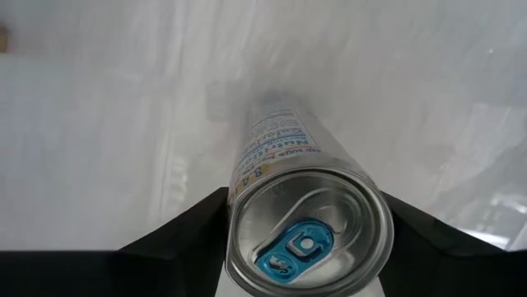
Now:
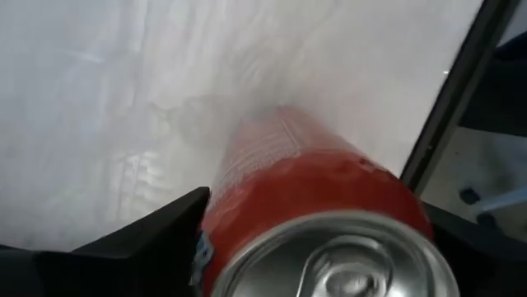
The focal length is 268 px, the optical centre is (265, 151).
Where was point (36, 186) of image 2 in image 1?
out of view
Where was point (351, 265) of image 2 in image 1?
moved
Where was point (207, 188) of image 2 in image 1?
on the gripper
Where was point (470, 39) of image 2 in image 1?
out of view
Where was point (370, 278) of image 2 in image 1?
moved
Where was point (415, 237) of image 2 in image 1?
on the gripper
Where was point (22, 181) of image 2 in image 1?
out of view
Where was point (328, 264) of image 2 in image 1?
moved
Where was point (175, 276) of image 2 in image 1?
on the gripper
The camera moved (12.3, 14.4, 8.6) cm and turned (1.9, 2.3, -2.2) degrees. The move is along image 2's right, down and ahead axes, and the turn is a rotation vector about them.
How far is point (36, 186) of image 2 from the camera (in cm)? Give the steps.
In image 1: out of view, so can't triangulate
Depth ≈ 17.0 cm
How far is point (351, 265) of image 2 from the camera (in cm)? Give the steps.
In image 1: it moved, so can't triangulate
Depth ≈ 6.6 cm
